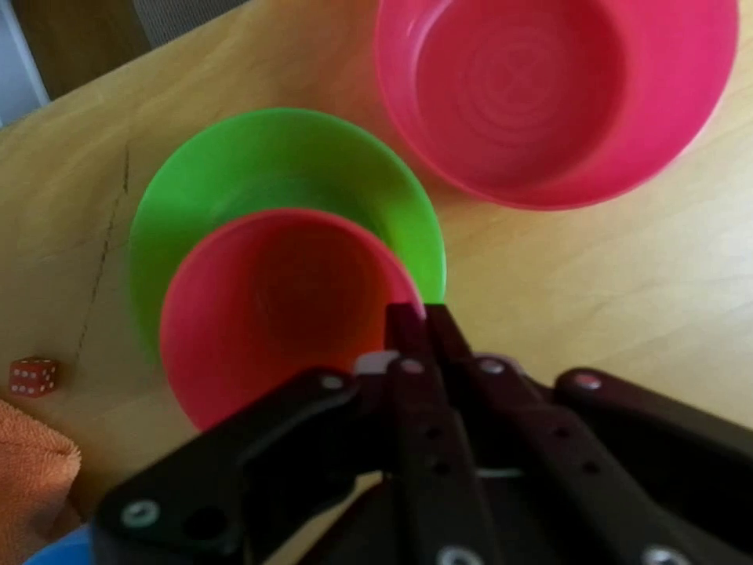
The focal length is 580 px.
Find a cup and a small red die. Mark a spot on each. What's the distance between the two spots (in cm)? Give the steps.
Cup: at (286, 283), depth ≈ 23.5 cm
Small red die: at (32, 371), depth ≈ 26.2 cm
Difference in the image plane ≈ 12.3 cm
Depth difference = 26.2 − 23.5 = 2.7 cm
Straight-line distance = √(difference in the image plane² + depth difference²) = √(12.3² + 2.7²) = 12.6 cm
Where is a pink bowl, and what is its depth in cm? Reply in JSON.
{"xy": [551, 96], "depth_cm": 24.0}
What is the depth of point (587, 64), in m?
0.24
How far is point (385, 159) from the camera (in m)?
0.21
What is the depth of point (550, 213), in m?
0.24
